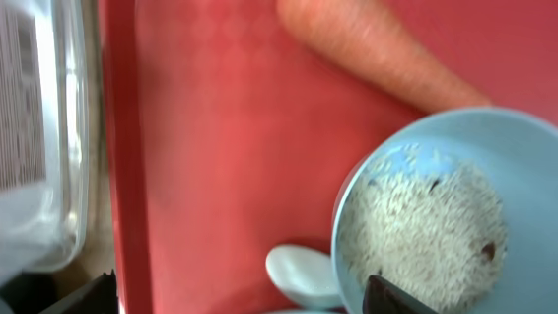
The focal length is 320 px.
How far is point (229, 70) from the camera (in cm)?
18.1
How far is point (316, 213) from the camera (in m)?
0.189
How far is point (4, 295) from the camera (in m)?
0.168
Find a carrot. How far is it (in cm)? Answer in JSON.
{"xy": [353, 30], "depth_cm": 14.6}
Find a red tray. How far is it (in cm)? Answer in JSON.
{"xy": [245, 124], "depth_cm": 18.5}
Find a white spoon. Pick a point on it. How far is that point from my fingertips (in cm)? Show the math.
Where the fingertips would meet: at (240, 292), depth: about 9.5 cm
White spoon: at (298, 266), depth: about 18.6 cm
Forward = object depth - fingertip depth = 18.6 - 9.5 = 9.1 cm
Right of the fingertips: about 3.3 cm
Down from the fingertips: about 1.7 cm
Straight-line distance = sqrt(forward^2 + right^2 + down^2) = sqrt(9.1^2 + 3.3^2 + 1.7^2) = 9.8 cm
